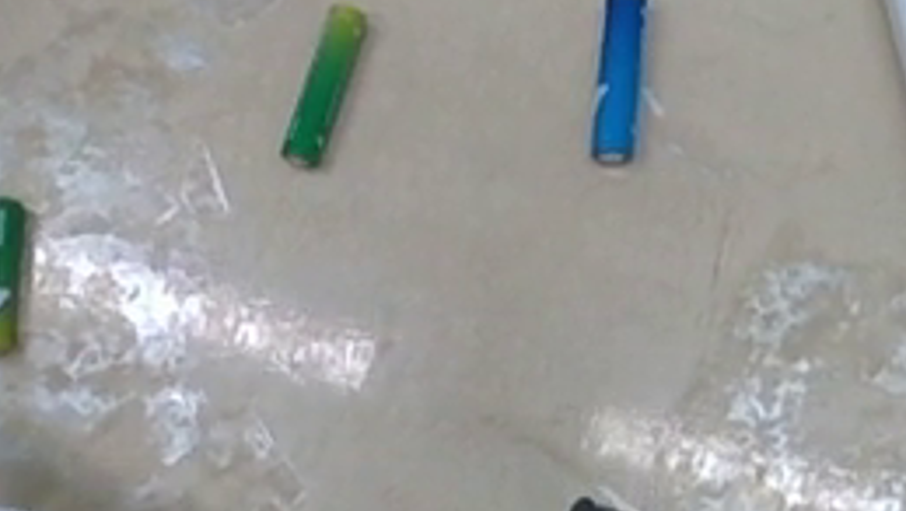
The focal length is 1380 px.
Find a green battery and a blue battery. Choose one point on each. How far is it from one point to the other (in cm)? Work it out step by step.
Green battery: at (348, 26), depth ≈ 35.9 cm
Blue battery: at (627, 1), depth ≈ 33.8 cm
Difference in the image plane ≈ 6.7 cm
Depth difference = 35.9 − 33.8 = 2.1 cm
Total distance = √(difference in the image plane² + depth difference²) = √(6.7² + 2.1²) = 7.0 cm
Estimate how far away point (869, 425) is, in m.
0.31
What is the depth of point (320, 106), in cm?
35.7
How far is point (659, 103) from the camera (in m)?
0.34
